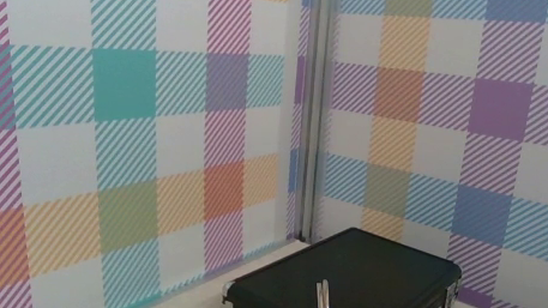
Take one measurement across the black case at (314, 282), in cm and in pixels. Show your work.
Actual span ≈ 32.8 cm
Endpoints: (229, 281), (458, 285)
Apparent span = √((458 − 229)² + (285 − 281)²) = 229 px
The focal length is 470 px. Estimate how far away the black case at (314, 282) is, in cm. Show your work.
Depth = focal length × actual span / apparent span = 470 × 32.8 / 229 = 67.3 cm
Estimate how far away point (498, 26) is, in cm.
71.9
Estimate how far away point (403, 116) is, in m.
0.833
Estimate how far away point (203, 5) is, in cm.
67.1
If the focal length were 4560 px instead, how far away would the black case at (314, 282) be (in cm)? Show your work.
Depth = focal length × actual span / apparent span = 4560 × 32.8 / 229 = 653.1 cm
